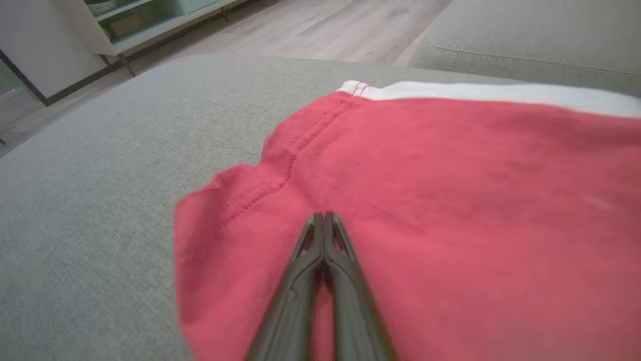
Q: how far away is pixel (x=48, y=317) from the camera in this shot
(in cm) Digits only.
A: 12.4
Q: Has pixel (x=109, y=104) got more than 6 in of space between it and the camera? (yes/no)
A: yes
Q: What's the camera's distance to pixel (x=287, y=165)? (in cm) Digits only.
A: 13.0
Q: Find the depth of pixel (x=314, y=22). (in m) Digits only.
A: 1.612
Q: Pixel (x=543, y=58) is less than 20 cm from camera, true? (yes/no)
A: no
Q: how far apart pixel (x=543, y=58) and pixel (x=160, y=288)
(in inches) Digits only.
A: 18.2
